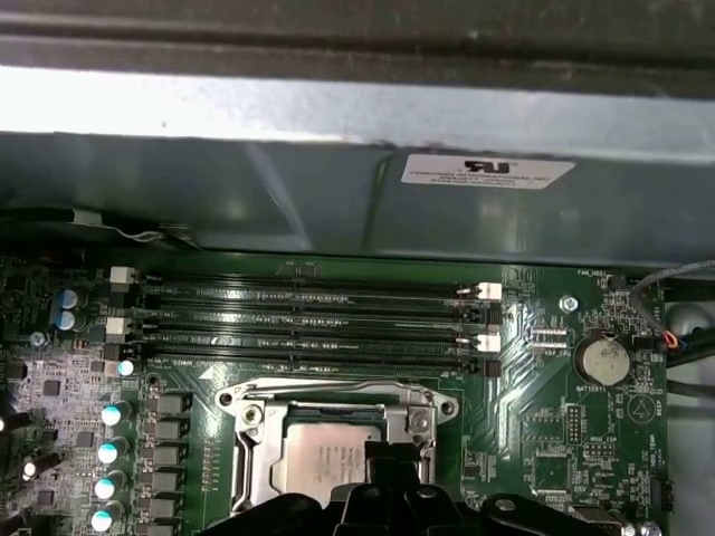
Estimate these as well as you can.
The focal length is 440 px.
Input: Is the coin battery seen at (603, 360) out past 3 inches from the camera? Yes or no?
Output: yes
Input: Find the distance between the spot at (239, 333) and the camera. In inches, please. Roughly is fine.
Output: 7
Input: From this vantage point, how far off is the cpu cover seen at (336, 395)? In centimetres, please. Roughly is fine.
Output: 19
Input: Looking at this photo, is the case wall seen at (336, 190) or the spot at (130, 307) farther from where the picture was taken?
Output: spot at (130, 307)
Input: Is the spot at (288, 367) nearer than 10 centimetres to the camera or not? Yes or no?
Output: no
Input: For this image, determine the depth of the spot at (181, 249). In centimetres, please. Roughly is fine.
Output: 19
